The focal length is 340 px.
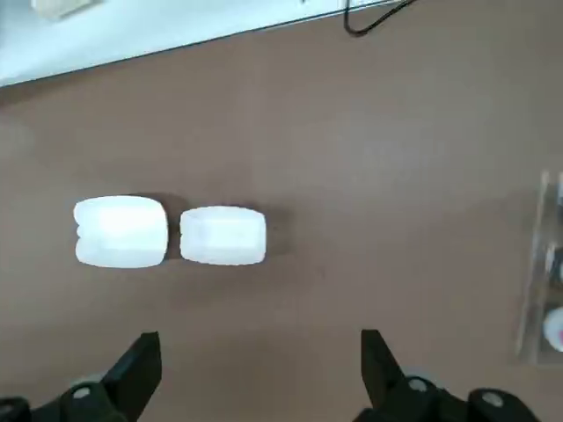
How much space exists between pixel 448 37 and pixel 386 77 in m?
0.105

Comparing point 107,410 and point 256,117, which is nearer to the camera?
point 107,410

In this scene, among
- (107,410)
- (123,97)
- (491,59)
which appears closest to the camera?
(107,410)

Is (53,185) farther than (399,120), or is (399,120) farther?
(53,185)

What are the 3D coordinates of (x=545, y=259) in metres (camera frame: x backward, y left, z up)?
(-0.508, -0.396, -0.071)

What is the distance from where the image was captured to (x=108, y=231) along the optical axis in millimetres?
532

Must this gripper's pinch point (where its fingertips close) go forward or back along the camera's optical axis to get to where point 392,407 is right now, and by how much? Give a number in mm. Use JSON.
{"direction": "back", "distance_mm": 71}

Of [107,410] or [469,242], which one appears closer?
[107,410]

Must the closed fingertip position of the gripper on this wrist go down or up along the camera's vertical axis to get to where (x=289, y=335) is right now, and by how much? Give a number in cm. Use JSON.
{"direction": "down", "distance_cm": 14.6}

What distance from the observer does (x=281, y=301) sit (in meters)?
0.551

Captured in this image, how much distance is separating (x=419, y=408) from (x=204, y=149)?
508 millimetres

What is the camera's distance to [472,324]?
20.71 inches

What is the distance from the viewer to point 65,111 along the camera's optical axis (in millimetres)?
558

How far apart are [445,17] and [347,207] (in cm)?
31.3

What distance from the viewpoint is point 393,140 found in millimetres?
516

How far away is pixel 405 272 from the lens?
1.738ft

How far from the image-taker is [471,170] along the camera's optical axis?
1.669 ft

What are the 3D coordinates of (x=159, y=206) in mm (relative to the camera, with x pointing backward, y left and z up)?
(-517, 187, 10)

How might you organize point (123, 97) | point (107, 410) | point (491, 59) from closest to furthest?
point (107, 410)
point (491, 59)
point (123, 97)

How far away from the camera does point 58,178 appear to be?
1.865ft

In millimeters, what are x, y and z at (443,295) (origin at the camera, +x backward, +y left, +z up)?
(-527, -251, -130)

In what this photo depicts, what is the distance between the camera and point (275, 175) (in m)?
0.536

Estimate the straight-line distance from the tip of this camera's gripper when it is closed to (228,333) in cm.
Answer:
44.1

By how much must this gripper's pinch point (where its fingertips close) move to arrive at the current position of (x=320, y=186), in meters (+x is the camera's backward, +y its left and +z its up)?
(-0.376, -0.068, 0.095)

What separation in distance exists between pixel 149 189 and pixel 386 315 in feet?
1.417

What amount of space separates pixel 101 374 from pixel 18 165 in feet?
1.252

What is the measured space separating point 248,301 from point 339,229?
0.618 feet
